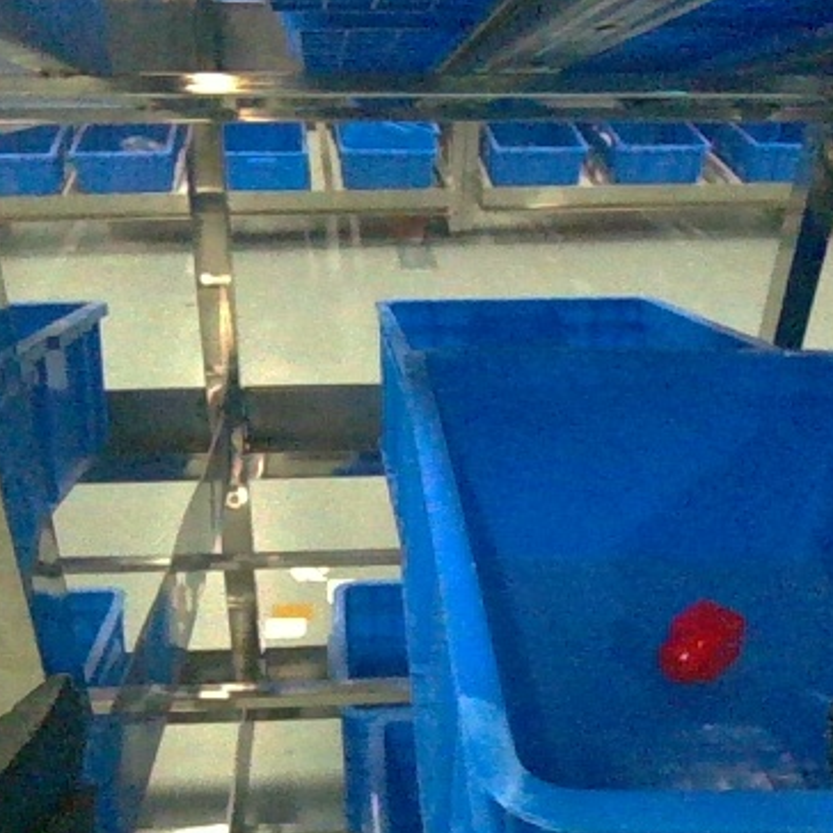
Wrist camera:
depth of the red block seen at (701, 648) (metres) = 0.557
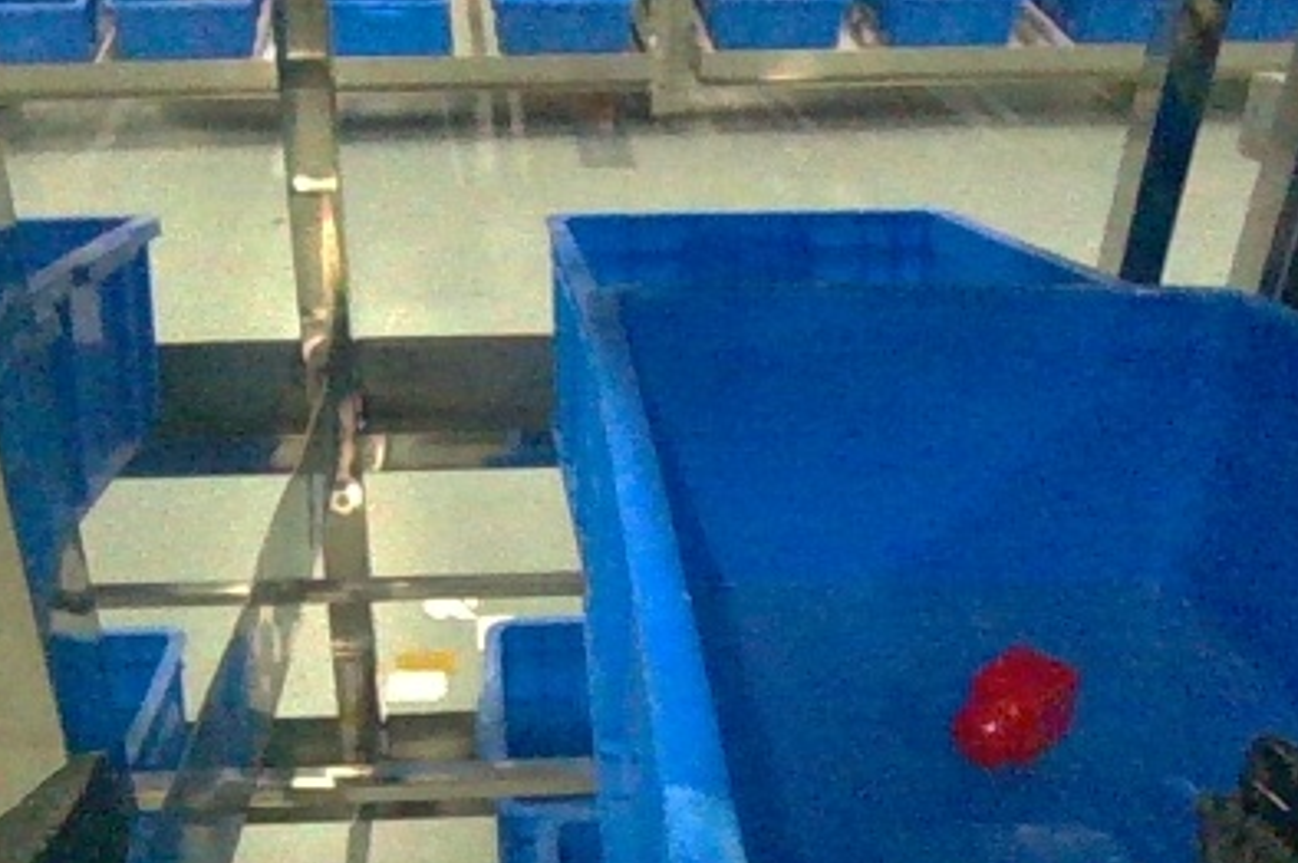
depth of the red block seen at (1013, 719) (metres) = 0.556
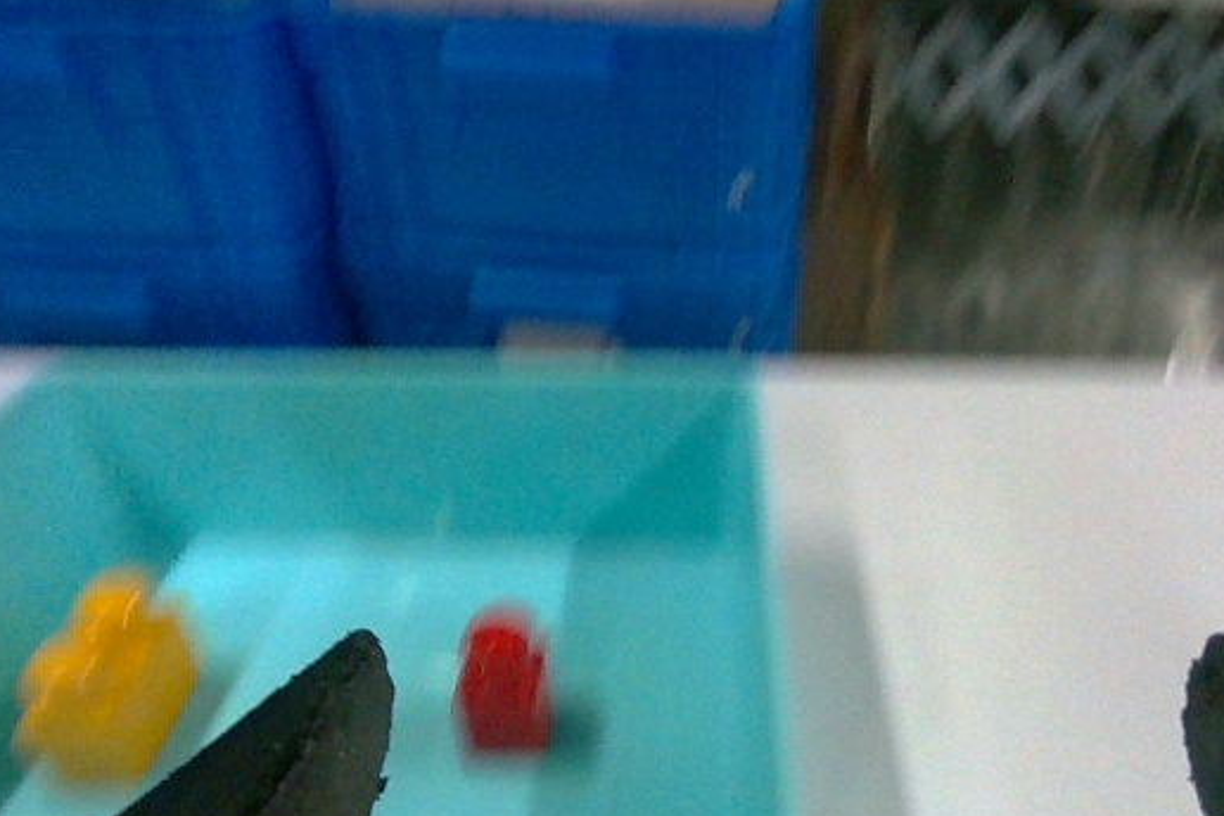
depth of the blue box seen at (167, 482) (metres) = 0.446
